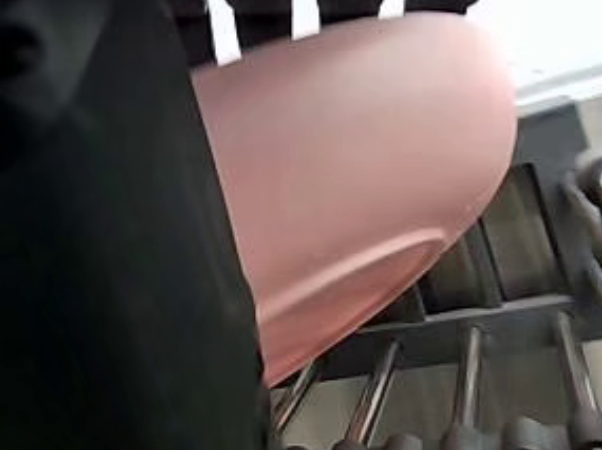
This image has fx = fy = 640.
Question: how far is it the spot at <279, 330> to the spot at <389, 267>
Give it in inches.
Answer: about 0.9 in

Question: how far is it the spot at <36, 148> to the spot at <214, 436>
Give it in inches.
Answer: about 1.4 in

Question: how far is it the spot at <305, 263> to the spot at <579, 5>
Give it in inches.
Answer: about 12.4 in

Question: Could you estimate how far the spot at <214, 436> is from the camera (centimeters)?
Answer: about 6.9 cm

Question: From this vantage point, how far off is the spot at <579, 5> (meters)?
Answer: about 0.346 m

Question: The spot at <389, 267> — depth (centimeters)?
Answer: about 11.3 cm

